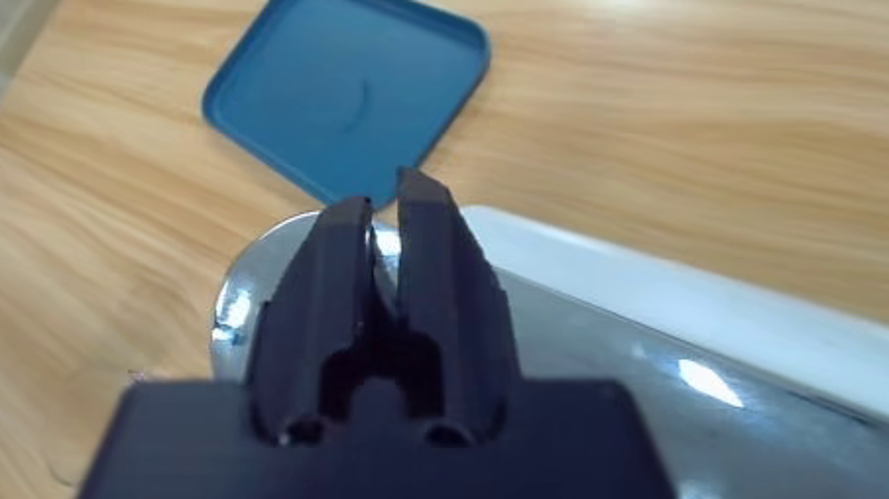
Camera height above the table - 34 cm
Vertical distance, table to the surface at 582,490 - 28 cm
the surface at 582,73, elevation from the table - 0 cm
